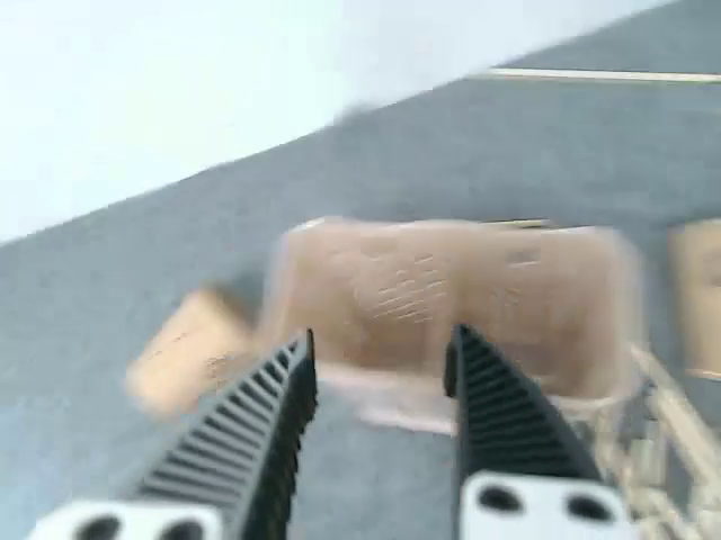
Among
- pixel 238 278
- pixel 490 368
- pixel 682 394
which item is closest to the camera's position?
pixel 490 368

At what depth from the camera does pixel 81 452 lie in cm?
41.1

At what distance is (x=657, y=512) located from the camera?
307 millimetres

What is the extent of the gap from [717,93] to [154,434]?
505 millimetres

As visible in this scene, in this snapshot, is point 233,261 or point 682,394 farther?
point 233,261

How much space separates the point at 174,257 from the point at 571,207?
33.1 centimetres

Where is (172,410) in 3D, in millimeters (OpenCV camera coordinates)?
(-128, 105, 372)

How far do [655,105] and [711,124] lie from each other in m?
0.041

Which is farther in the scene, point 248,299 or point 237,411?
point 248,299

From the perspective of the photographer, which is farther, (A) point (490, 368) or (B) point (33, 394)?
(B) point (33, 394)

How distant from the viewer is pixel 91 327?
1.457ft

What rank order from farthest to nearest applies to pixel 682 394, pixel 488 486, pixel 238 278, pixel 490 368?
pixel 238 278 > pixel 682 394 > pixel 490 368 > pixel 488 486

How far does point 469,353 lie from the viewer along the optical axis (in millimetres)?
114

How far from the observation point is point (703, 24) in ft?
1.355

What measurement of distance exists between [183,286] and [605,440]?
340mm

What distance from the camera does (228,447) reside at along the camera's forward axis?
0.294 ft

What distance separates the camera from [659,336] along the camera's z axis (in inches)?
13.10

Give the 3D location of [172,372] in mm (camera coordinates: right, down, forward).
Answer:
(-128, 78, 372)

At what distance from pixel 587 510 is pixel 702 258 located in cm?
33.6

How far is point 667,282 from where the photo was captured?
347 mm

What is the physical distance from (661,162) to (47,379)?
51.6 centimetres

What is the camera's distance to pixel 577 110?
40.4 centimetres

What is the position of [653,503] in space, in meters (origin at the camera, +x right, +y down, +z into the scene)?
(0.182, 0.143, 0.307)
